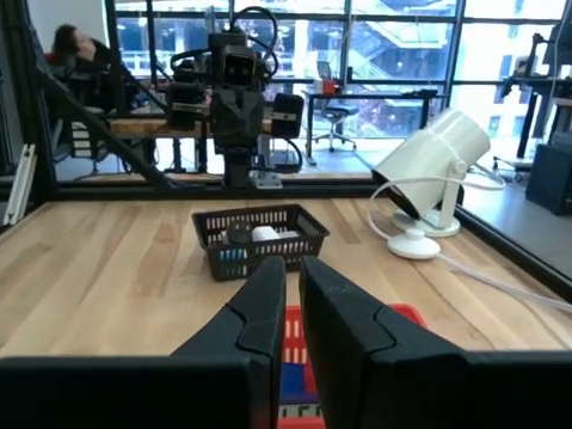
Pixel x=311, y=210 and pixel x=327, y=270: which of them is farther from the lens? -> Pixel x=311, y=210
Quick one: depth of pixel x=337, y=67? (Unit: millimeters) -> Approx. 4137 mm
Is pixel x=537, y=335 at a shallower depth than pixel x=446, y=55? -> Yes
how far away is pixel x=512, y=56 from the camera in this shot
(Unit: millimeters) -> Approx. 4178 mm
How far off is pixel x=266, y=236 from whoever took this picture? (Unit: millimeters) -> Approx. 495 mm
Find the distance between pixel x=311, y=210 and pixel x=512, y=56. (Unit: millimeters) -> Approx. 4497 mm
